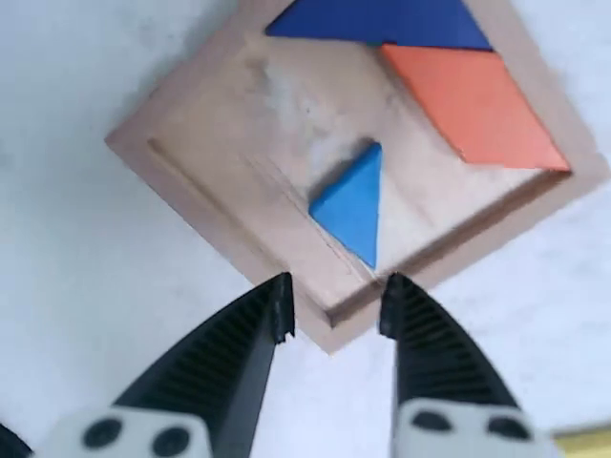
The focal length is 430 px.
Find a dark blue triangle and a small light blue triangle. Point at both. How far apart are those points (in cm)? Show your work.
Dark blue triangle: pixel (382, 24), depth ~ 14.2 cm
Small light blue triangle: pixel (353, 202), depth ~ 16.3 cm
Gap in the image plane ~ 5.8 cm
Depth gap = 16.3 - 14.2 = 2.1 cm
Total distance = sqrt(gap in the image plane**2 + depth gap**2) = sqrt(5.8**2 + 2.1**2) = 6.2 cm
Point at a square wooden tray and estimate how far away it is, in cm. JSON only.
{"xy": [219, 229], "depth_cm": 17.5}
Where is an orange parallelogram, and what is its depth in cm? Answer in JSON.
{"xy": [473, 95], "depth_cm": 15.0}
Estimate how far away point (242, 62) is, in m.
0.150
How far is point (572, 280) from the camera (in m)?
0.187
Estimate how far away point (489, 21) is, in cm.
14.2
